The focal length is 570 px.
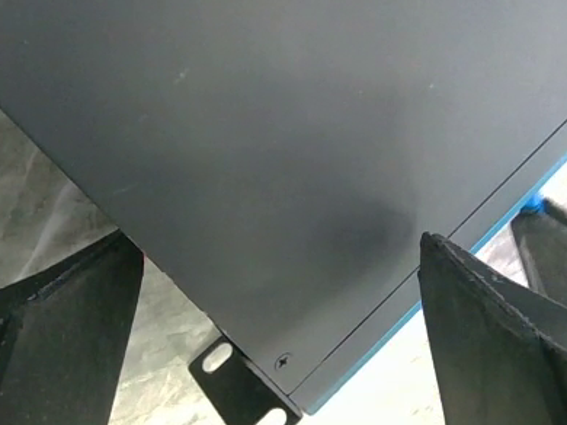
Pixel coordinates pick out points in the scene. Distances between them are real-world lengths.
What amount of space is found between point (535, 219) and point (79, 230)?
0.182 meters

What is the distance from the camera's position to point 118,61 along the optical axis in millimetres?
88

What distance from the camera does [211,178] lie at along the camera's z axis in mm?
110

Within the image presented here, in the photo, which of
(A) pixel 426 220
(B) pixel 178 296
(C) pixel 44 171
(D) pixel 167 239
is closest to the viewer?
(D) pixel 167 239

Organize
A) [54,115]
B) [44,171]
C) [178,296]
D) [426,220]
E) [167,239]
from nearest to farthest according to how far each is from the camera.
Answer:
[54,115], [167,239], [44,171], [426,220], [178,296]

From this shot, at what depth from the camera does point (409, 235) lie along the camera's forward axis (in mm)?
157

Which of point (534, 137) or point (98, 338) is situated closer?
point (98, 338)

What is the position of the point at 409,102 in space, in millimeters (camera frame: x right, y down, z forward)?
(30, -26, 131)

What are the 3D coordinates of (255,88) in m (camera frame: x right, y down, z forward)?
(-0.005, -0.023, 0.105)

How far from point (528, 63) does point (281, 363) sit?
105 mm

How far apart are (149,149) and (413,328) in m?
0.213

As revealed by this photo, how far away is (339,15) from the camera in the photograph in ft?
0.354

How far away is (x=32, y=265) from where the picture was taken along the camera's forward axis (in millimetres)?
146

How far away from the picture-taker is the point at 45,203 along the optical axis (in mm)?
140

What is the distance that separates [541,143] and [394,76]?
77 millimetres

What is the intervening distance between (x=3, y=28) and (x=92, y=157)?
2.4cm

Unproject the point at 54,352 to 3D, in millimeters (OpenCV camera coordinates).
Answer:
(-39, 24, 101)

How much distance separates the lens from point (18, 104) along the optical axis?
8.3 cm

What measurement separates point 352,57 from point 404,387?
23.5 cm

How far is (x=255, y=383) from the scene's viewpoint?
0.179m

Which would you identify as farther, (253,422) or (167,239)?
(253,422)

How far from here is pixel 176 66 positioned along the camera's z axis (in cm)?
9.4
